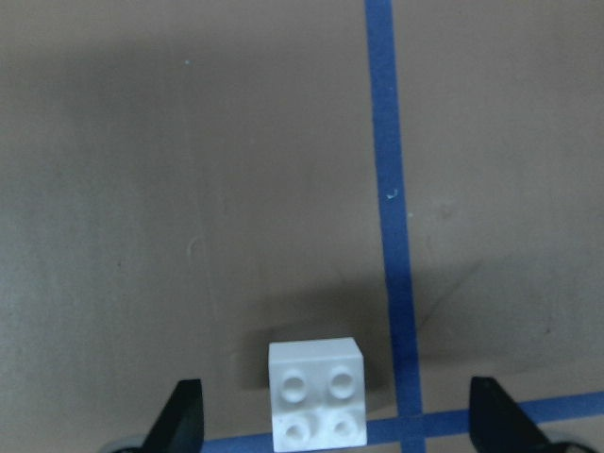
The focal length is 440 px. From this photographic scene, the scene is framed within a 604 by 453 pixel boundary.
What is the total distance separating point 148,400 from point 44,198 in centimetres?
8.6

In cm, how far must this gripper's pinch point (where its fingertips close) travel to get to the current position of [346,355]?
1.5

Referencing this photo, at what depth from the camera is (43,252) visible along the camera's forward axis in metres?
0.162

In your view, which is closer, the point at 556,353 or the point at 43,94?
the point at 43,94

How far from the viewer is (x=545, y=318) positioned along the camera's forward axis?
0.178m

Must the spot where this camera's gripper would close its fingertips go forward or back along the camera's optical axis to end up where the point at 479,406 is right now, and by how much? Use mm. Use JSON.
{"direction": "back", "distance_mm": 23}

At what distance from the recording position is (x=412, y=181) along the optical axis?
17.0 centimetres

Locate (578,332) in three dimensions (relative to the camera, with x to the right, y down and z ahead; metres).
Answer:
(0.112, 0.044, 0.179)

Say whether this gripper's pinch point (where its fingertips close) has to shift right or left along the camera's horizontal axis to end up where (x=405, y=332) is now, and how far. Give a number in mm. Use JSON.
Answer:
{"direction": "right", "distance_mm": 28}

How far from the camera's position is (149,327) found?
16.6cm

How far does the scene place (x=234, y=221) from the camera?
0.166m

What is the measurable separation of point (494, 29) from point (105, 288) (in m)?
0.179

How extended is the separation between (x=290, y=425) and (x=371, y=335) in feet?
0.151

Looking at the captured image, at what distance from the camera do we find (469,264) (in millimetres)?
174

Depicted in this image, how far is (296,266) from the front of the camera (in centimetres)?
16.9

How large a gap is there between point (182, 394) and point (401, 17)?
15.3cm

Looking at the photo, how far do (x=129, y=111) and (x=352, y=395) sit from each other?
13.0 cm

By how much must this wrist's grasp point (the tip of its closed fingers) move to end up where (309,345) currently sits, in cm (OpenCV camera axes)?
(-1.1, -1.3, 0.4)

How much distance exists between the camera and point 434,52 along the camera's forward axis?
167 millimetres

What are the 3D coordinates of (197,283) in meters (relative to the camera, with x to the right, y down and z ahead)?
(-0.041, 0.022, 0.167)

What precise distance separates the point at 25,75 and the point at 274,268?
114 millimetres

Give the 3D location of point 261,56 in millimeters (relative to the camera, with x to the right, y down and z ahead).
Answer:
(-16, -63, 163)

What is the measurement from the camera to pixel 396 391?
0.574 feet
